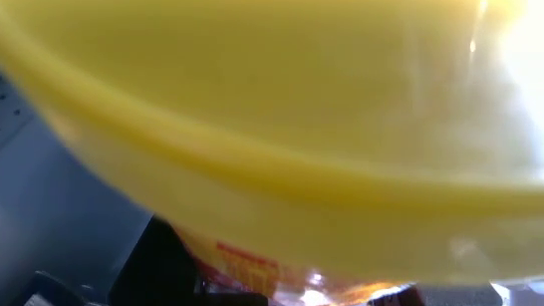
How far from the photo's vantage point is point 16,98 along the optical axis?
293mm

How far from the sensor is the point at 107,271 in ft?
0.83

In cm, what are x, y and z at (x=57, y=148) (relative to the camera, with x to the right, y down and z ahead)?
(-20.7, -0.5, 30.4)

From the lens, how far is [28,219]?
26.6 centimetres

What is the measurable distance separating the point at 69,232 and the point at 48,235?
0.054 feet

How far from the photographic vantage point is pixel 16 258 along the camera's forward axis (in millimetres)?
249

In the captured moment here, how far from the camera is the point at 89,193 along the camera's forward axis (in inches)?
11.20

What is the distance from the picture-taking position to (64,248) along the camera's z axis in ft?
0.85

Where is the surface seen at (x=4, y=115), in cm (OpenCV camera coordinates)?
(-24.7, -3.5, 28.8)

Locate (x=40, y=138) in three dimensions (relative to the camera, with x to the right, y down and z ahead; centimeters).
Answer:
(-22.6, -1.5, 30.7)

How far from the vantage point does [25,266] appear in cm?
24.7

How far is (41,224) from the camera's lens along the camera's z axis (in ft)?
0.87

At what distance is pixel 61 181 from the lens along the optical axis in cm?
28.7
